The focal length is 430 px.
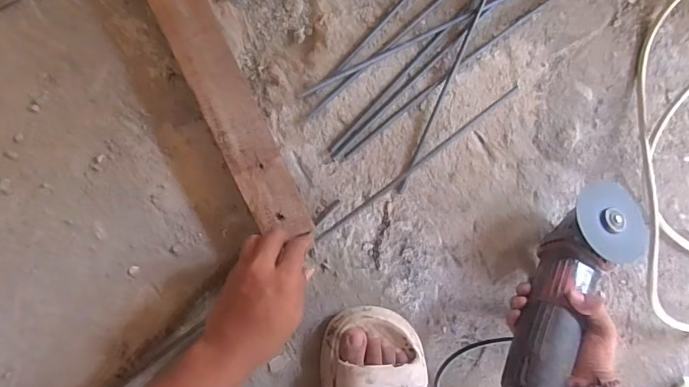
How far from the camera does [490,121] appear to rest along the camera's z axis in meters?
0.547

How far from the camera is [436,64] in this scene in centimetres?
53.2

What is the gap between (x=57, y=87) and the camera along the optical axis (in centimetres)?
46.5

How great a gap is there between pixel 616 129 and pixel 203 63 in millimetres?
529

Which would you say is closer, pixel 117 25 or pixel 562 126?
pixel 117 25

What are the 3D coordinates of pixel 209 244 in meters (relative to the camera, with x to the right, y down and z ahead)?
(-0.154, 0.058, 0.489)

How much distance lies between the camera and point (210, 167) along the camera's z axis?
493 millimetres

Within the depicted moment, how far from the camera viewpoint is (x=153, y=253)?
1.574 feet

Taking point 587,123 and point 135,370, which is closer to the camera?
point 135,370

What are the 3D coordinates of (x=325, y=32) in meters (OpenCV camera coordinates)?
(-0.023, -0.193, 0.512)

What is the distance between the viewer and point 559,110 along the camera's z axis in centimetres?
55.7

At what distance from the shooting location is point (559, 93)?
21.99 inches

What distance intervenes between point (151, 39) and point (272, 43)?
0.135 metres

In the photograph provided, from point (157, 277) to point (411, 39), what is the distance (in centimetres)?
41.1

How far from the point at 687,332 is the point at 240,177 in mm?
619

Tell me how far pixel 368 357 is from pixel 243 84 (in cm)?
33.3

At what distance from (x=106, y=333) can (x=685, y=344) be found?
733mm

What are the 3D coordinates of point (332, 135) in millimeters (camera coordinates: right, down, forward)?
(-14, -70, 514)

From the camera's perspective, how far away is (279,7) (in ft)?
1.666

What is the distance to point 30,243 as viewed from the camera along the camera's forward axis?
0.458 meters

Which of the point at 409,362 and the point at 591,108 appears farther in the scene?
the point at 591,108
